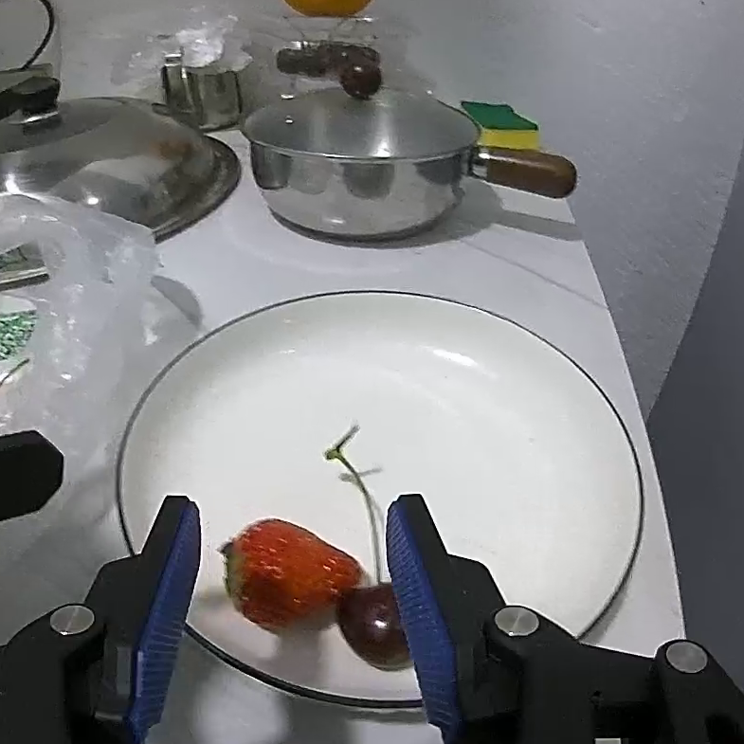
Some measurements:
### farther from camera: the large pot lid near (318, 123) or the dark cherry near (372, 628)?
1. the dark cherry 2. the large pot lid
2. the large pot lid

### Looking at the picture, what's the actual width of the strawberry near (287, 572)?
1. 2 centimeters 2. 3 centimeters
2. 3 centimeters

### How far is the saucepan near (345, 166) from me, looking through this camera?
1. 20 centimeters 2. 56 centimeters 3. 33 centimeters
3. 33 centimeters

